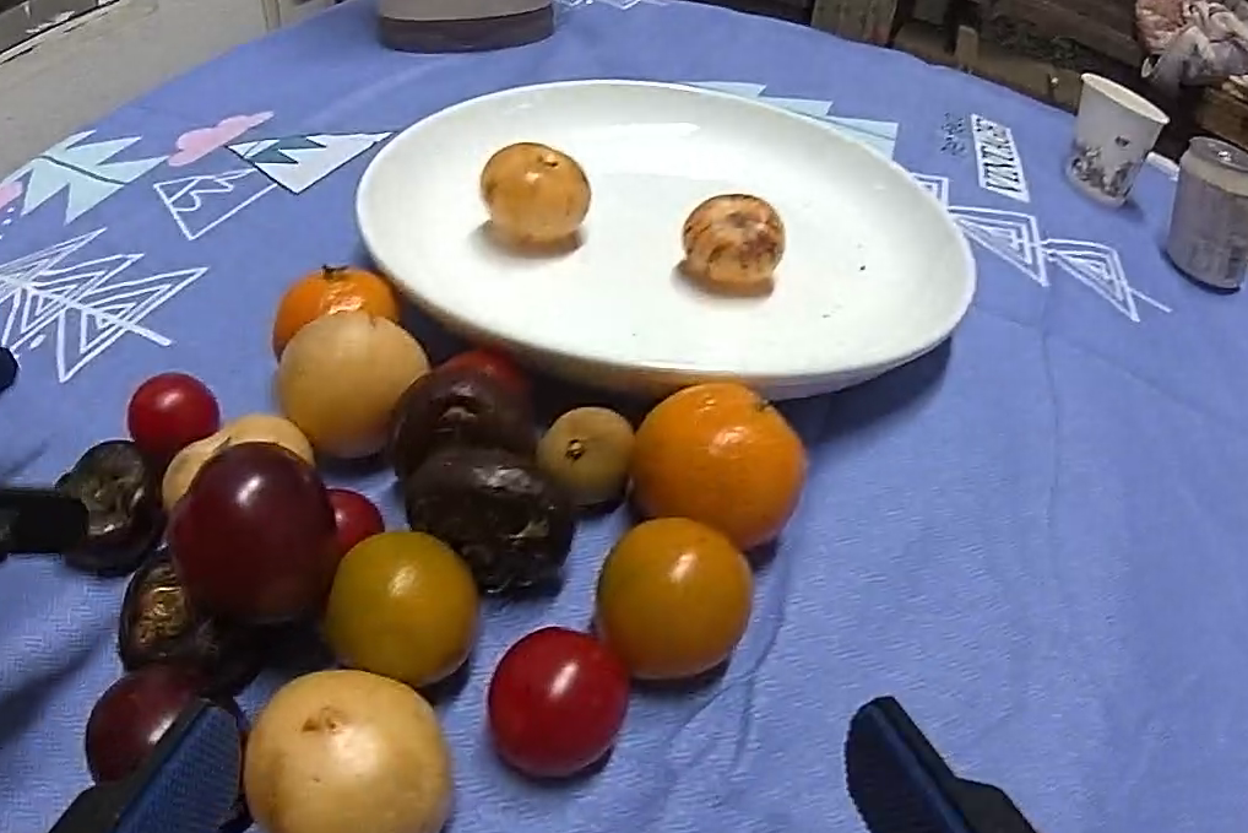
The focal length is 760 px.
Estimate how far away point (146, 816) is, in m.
0.081
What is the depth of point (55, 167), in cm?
40.9
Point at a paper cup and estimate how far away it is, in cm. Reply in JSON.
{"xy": [1119, 125], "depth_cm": 35.4}
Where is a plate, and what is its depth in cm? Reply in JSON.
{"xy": [874, 280], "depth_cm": 29.0}
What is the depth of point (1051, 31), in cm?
91.7
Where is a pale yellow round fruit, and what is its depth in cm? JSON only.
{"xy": [343, 756], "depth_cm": 13.4}
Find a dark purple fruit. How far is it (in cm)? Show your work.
Location: (493, 507)
Endpoints: (430, 457), (560, 570)
Apparent size = √((560 - 430)² + (570 - 457)²) = 172 px
True size ≈ 4.2 cm
Distance from the camera = focal length × true size / apparent size = 760 × 4.2 / 172 = 18.6 cm
